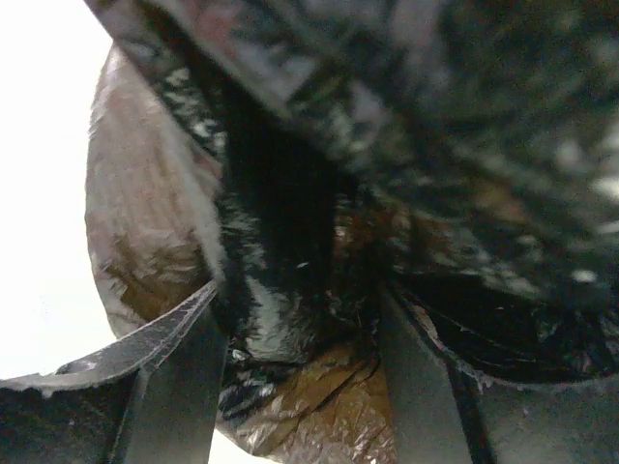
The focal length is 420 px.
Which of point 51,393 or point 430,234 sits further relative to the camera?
point 430,234

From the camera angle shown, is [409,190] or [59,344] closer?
[409,190]

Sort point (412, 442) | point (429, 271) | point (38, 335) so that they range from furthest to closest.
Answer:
1. point (38, 335)
2. point (429, 271)
3. point (412, 442)

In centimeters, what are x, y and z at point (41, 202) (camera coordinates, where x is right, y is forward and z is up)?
(-28.7, 44.1, 3.1)

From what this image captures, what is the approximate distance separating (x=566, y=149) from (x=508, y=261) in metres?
0.034

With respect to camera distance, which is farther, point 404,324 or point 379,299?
point 379,299

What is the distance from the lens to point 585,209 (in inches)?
2.99

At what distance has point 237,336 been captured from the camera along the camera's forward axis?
0.437 ft

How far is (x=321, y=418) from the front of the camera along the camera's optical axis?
153 millimetres

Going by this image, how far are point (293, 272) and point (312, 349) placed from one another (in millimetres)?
37

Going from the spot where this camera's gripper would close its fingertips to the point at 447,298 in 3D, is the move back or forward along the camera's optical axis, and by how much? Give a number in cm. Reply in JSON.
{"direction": "back", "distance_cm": 2.4}

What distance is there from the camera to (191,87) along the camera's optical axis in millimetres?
87

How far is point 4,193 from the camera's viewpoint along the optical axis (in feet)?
1.392

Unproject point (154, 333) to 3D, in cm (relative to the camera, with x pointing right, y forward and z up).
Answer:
(-3.5, 9.4, -2.3)

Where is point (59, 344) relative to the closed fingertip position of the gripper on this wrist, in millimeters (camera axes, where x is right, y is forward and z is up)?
(-235, 243, -88)

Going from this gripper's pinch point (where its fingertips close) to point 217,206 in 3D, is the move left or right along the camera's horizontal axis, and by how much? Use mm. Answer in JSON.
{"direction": "left", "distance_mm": 20}

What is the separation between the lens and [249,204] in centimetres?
10.2

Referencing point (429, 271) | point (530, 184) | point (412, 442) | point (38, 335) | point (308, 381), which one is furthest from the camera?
point (38, 335)

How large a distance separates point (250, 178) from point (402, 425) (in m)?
0.077

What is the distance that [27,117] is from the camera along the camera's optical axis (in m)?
0.475

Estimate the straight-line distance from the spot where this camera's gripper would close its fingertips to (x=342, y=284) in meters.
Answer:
0.020

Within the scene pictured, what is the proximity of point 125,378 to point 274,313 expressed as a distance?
0.060 m

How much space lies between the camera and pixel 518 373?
0.221ft

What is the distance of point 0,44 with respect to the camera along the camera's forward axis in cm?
48.5

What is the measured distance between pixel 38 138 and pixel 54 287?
181 millimetres

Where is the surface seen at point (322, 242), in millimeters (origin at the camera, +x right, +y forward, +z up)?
(4, 122, -3)

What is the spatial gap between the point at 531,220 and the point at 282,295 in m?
0.067
